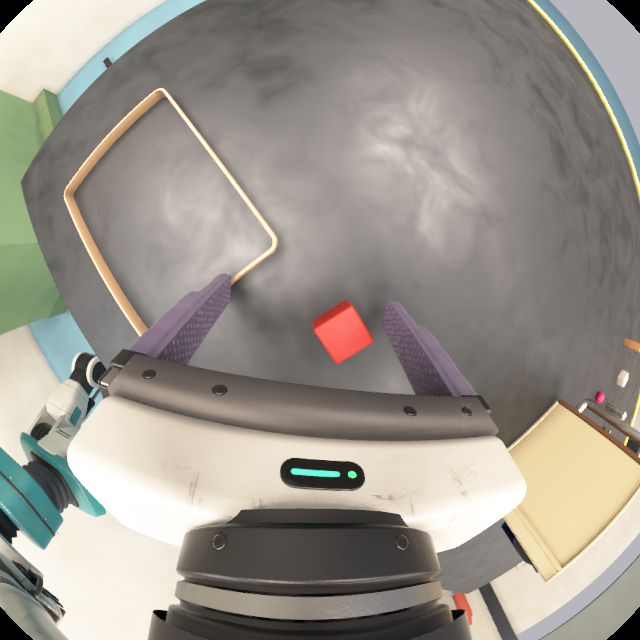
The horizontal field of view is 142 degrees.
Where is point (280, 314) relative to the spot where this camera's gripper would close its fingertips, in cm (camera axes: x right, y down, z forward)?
(-2.6, 1.1, 1.7)

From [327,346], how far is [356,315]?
3.3cm

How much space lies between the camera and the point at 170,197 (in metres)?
0.191

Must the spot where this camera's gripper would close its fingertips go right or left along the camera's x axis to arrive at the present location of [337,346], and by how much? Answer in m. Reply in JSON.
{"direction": "right", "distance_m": 0.023}

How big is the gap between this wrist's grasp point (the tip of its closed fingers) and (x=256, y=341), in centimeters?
6.4

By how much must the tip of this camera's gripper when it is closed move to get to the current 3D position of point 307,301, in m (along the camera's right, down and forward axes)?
(-0.002, 0.000, 0.016)

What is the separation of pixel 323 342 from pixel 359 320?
0.108ft

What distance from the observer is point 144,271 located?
20.6cm

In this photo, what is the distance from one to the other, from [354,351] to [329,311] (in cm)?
4.0

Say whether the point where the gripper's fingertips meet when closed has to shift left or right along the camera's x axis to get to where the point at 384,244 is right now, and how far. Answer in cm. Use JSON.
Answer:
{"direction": "right", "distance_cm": 6.5}

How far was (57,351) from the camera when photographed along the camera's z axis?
107.9 centimetres

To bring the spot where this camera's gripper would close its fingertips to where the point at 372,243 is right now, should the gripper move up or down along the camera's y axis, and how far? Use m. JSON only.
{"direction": "up", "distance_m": 0.050}

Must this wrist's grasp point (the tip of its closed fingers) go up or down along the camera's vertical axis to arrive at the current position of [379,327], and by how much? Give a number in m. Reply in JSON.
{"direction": "down", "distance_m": 0.023}

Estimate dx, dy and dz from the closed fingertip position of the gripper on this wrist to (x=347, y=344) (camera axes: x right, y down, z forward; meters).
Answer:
(0.031, 0.035, -0.004)

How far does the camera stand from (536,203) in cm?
21.0

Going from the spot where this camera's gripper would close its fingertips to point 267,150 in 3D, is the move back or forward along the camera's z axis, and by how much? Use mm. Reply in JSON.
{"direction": "back", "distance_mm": 19}

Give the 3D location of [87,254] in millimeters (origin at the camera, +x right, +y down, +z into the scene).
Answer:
(-252, -71, 194)

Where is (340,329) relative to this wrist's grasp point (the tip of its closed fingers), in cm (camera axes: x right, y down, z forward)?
(2.5, 2.3, -0.7)

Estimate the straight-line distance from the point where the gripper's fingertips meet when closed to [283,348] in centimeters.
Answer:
5.5

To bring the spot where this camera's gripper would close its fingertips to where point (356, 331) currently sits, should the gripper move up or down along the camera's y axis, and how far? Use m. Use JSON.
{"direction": "down", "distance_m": 0.025}
